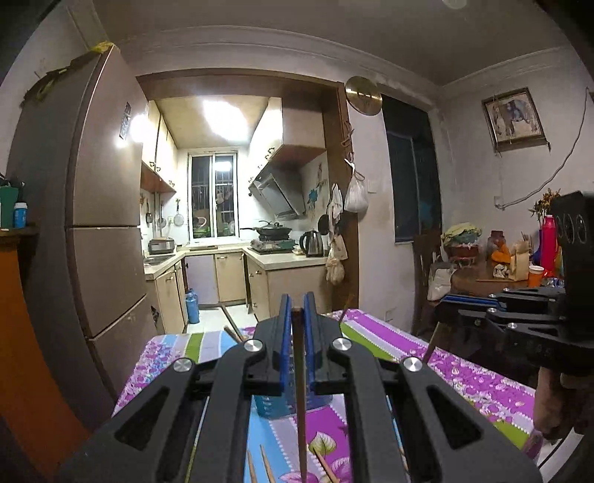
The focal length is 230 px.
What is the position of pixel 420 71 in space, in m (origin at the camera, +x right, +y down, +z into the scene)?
(1.199, -1.720, 1.489)

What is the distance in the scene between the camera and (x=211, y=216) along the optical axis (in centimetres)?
330.0

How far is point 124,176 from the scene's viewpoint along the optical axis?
0.733 meters

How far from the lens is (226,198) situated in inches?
132.75

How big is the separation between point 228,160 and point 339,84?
2.400 meters

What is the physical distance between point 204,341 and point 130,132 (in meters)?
0.939

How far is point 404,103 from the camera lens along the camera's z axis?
1.755 m

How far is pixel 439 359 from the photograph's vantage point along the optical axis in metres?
0.421

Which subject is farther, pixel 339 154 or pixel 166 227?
pixel 166 227

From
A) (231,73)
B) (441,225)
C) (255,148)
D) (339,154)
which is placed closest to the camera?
(231,73)

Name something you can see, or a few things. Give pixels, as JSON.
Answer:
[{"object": "brown chopstick", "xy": [299, 389]}]

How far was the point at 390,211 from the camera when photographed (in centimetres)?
159.0

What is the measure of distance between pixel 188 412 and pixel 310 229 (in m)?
2.171

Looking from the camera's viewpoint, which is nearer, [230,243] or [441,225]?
[441,225]

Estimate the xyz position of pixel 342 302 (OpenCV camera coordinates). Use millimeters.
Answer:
(335, 419, 1662)

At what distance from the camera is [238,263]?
2904 mm

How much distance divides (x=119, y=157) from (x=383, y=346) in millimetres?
1152

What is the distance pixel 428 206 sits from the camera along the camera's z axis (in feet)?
6.273
